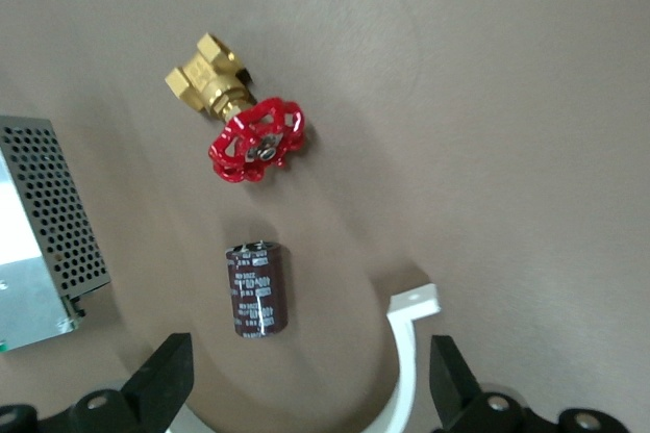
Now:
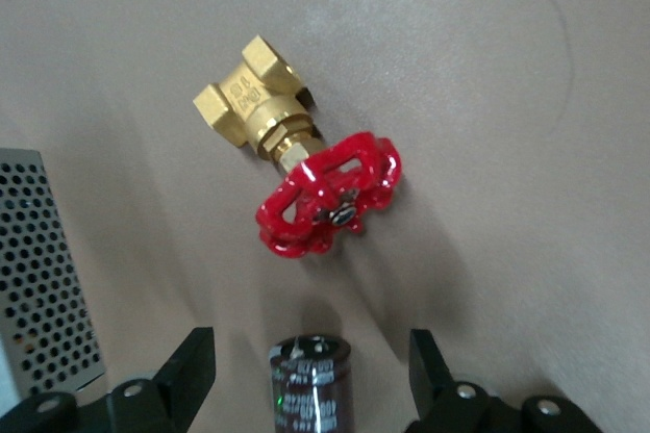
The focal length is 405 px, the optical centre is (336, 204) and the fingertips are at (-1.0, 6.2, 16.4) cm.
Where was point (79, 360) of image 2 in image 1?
[92, 270]
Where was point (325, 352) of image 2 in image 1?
[263, 248]
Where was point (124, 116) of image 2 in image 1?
[114, 91]
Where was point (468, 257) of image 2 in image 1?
[360, 182]
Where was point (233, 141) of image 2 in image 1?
[194, 107]
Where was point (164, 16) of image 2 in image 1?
[140, 16]
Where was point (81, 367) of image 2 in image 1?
[94, 275]
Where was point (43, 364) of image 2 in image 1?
[68, 269]
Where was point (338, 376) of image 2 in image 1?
[271, 261]
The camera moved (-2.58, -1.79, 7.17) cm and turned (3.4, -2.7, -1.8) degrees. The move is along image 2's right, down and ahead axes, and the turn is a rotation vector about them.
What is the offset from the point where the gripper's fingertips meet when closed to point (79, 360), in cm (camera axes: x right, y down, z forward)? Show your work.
Same point in image 1: (92, 270)
Lens distortion: small
Corrected for the turn = (92, 270) rotated by (-3.4, 2.7, 1.8) degrees = (113, 285)
Shift in y = 285 - 360 = -75 px
Pixels from centre = 285 - 204 = 81 px
Depth = (focal length · move down - pixels from centre · move ahead) / shift = (405 · (-1.79) - 81 · 7.17) / (-75) = (-724.95 - 580.77) / (-75) = -1305.72 / (-75) = 17.4 cm
Right of the camera ≈ -11.1 cm
Down from the camera ≈ 6.9 cm
From the fingertips = (right, down, depth) - fingertips = (-11.1, 6.9, 17.4) - (-1.0, 6.2, 16.4) = (-10.1, 0.7, 1.0) cm
Between the fingers? no
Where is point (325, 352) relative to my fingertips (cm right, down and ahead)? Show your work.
Same point in image 1: (263, 248)
Lens distortion: small
Corrected for the turn = (263, 248) rotated by (-3.4, 2.7, 1.8) degrees = (280, 270)
Shift in y = 270 - 352 = -82 px
Pixels from centre = 270 - 204 = 66 px
Depth = (focal length · move down - pixels from centre · move ahead) / shift = (405 · (-1.79) - 66 · 7.17) / (-82) = (-724.95 - 473.22) / (-82) = -1198.17 / (-82) = 14.6 cm
Right of the camera = (x - centre x) · depth / focal length = (325 - 336) · 14.6 / 405 = -0.4 cm
Down from the camera = (y - centre y) · depth / focal length = (352 - 204) · 14.6 / 405 = 5.3 cm
From the fingertips = (right, down, depth) - fingertips = (-0.4, 5.3, 14.6) - (-1.0, 6.2, 16.4) = (0.6, -0.9, -1.8) cm
Between the fingers? yes
